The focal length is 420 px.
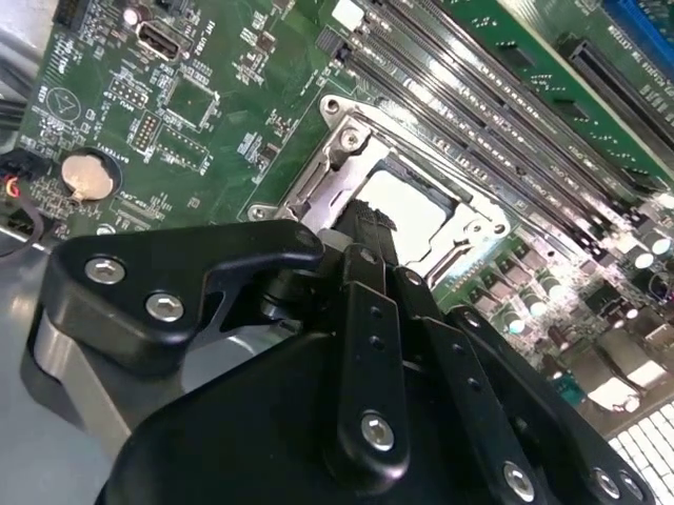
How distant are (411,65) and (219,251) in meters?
0.11

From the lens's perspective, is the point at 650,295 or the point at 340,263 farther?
the point at 650,295

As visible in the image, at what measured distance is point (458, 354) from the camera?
9.3 centimetres

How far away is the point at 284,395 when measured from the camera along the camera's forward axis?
70mm

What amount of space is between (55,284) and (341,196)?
0.398 ft

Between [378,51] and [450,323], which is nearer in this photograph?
[450,323]

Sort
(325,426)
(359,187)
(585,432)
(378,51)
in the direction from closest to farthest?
(325,426) < (585,432) < (378,51) < (359,187)

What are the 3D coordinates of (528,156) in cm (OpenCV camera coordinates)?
(8.0, -3.9, 17.1)

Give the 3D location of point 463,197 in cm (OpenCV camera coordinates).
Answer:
(5.6, -2.3, 18.1)

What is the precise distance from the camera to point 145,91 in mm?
157

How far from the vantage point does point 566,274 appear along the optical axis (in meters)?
0.21

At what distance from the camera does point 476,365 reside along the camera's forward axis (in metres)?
0.09

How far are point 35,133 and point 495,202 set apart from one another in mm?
192

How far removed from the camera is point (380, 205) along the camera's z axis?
0.17 m

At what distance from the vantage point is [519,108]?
0.528 ft

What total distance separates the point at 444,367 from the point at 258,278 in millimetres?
49

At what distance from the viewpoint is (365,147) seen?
163 millimetres

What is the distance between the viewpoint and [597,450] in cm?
8.4

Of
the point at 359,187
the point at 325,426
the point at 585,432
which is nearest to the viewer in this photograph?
the point at 325,426

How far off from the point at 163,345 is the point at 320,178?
0.12 m

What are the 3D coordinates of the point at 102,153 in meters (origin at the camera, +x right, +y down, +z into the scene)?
(-0.094, -0.040, 0.168)

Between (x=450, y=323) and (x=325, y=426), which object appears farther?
(x=450, y=323)

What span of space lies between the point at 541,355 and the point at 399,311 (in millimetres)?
164
